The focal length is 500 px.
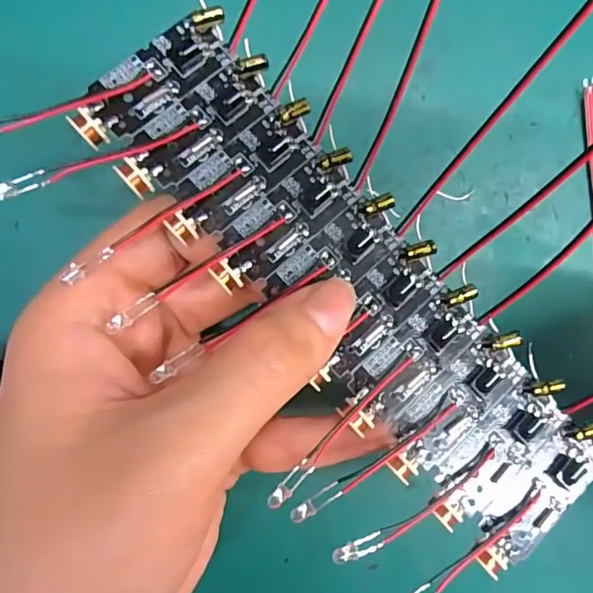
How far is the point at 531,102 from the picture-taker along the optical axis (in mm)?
173

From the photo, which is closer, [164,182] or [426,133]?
[164,182]

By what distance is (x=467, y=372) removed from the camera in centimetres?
12.5

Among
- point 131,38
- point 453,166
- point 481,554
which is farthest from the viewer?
point 131,38

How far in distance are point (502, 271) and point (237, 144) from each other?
10.5 centimetres

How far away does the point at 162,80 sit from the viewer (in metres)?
0.130

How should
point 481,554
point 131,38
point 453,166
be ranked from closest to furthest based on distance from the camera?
point 481,554, point 453,166, point 131,38

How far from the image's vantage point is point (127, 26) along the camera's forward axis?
297 millimetres

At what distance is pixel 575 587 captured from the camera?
0.195 m

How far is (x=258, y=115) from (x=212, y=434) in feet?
0.264

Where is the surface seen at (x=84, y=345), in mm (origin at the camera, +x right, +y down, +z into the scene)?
(-45, 10, 112)

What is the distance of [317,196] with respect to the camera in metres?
0.129

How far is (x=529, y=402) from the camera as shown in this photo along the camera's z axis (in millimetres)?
123

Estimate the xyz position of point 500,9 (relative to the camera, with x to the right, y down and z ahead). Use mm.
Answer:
(70, -99, 170)

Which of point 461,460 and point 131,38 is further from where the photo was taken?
point 131,38

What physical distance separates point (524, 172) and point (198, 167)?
0.383ft

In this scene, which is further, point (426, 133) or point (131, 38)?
point (131, 38)

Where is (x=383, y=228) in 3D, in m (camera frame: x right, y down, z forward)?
(0.023, -0.018, 0.129)

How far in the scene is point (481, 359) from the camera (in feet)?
0.411

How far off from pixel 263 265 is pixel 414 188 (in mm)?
76

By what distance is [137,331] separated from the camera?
4.93 inches

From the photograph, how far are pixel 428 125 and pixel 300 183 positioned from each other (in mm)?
70

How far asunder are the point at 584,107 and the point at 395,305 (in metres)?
0.114
